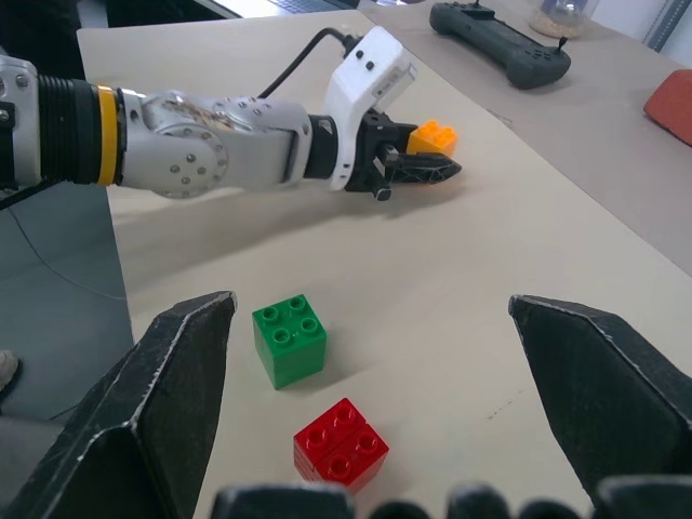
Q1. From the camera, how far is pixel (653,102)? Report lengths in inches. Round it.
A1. 20in.

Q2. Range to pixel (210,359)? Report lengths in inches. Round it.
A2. 3in.

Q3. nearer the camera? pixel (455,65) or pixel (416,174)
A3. Pixel (416,174).

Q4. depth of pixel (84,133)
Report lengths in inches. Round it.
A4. 9in.

